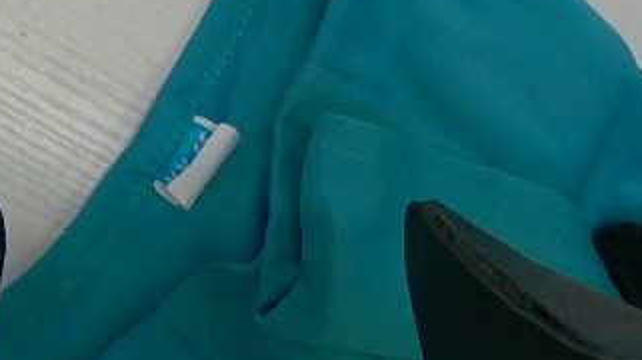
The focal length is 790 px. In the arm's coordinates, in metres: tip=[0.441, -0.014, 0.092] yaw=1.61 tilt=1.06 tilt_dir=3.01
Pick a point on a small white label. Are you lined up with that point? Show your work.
Small white label: pixel (199, 165)
Where the gripper would land if lowered vertically: (144, 222)
Error right in the picture ≈ 0.015 m
Error up in the picture ≈ 0.015 m
Picture right, in the arm's axes = (cos(yaw), sin(yaw)) = (cos(1.61), sin(1.61)) = (-0.039, 0.999)
Picture up, in the arm's axes = (-sin(yaw), cos(yaw)) = (-0.999, -0.039)
Move = error right × picture right + error up × picture up = 0.015 × (-0.039, 0.999) + 0.015 × (-0.999, -0.039) = (-0.016, 0.014) m
Goal = tip + move = (0.441, -0.014) + (-0.016, 0.014) = (0.425, 0.000) m
Distance to move = √((-0.016)² + 0.014²) = 0.021 m
Lined up (within 0.02 m)? 0.021 ≥ 0.02, so no
